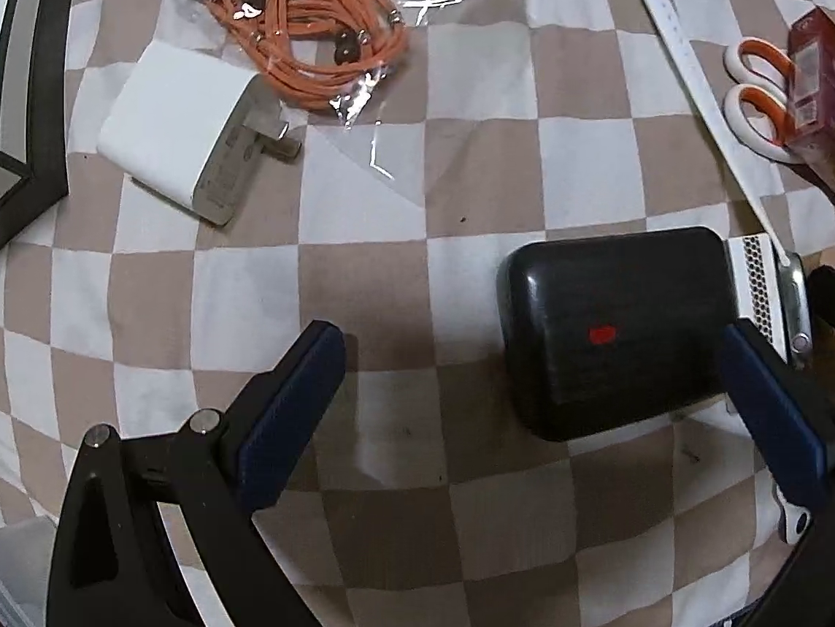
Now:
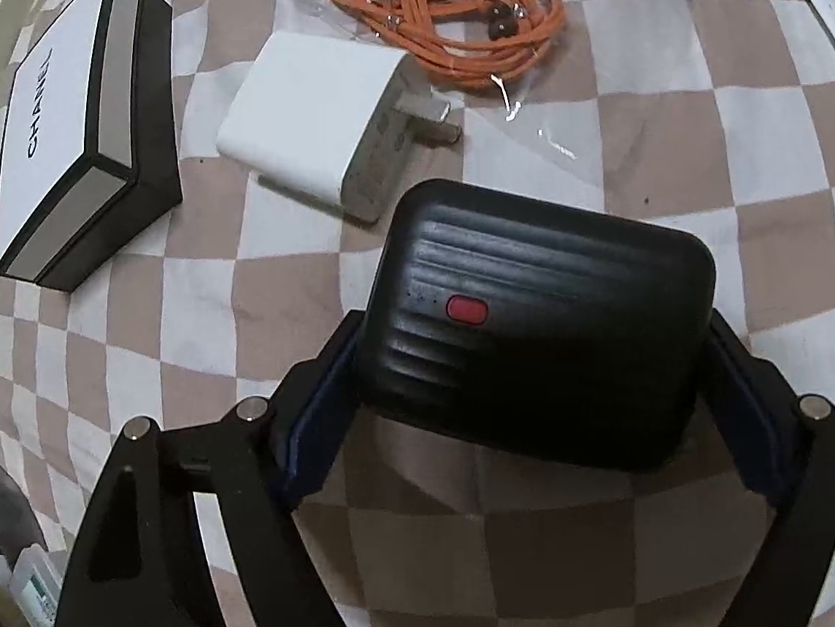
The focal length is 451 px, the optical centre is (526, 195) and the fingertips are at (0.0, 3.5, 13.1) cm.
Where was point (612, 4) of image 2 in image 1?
[454, 31]
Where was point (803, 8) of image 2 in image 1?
[651, 42]
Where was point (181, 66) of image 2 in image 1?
[73, 59]
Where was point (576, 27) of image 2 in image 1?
[418, 50]
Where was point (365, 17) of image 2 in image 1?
[233, 30]
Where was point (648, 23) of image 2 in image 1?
[486, 51]
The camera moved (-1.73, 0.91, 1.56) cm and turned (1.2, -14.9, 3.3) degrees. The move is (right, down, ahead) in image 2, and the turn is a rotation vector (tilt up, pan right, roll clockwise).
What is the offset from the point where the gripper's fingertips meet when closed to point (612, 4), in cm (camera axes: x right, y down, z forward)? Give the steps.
In image 1: (454, 31)
Lens distortion: too large to triangulate
Depth by eye: about 14.0 cm
Right of the camera: about 2.9 cm
Down from the camera: about -6.4 cm
Offset = (right, down, depth) - fingertips = (2.9, -6.4, 14.0) - (0.0, 3.5, 13.1) = (2.9, -9.9, 0.9) cm
Would closing now pinch that exact spot? no
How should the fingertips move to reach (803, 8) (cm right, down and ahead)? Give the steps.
In image 1: (651, 42)
Lens distortion: too large to triangulate
Depth by eye: about 14.1 cm
Right of the camera: about 10.8 cm
Down from the camera: about -7.3 cm
Offset = (right, down, depth) - fingertips = (10.8, -7.3, 14.1) - (0.0, 3.5, 13.1) = (10.8, -10.8, 1.0) cm
Would closing now pinch that exact spot? no
